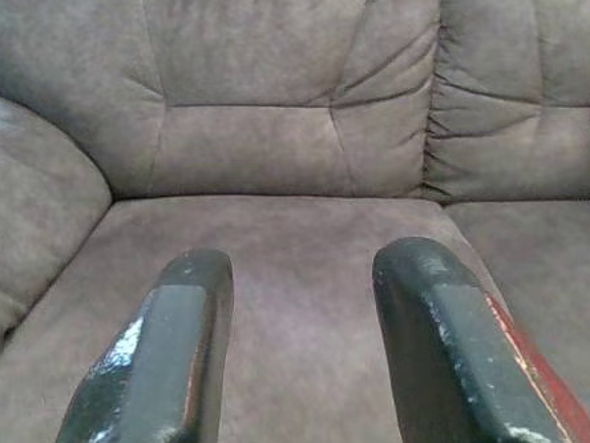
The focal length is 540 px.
The sofa seat located at (293, 306) sits 19.6 in from the camera.
In this image, the spot at (293, 141) is behind the spot at (3, 206) by roughly 7.6 in.
From where the picture was taken, the spot at (334, 84) is about 28.4 in away.
In camera coordinates, the spot at (577, 48) has a depth of 28.6 in.
In this image, the depth of the spot at (334, 21) is roughly 27.9 in.
In this image, the depth of the spot at (124, 148) is roughly 27.6 in.
